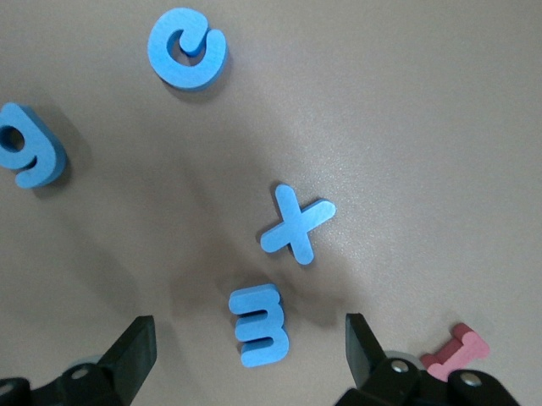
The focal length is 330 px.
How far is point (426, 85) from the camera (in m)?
0.149
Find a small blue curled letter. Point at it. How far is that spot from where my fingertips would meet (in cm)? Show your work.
Where the fingertips would meet: at (251, 323), depth ≈ 16.4 cm
Small blue curled letter: at (183, 24), depth ≈ 13.4 cm
Forward = object depth - fingertip depth = 13.4 - 16.4 = -3.0 cm
Right of the fingertips ≈ -2.6 cm
Down from the fingertips ≈ -13.4 cm
Total distance = sqrt(forward^2 + right^2 + down^2) = sqrt((-3.0)^2 + (-2.6)^2 + (-13.4)^2) = 14.0 cm
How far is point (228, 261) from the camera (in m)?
0.153
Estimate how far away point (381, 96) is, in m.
0.149
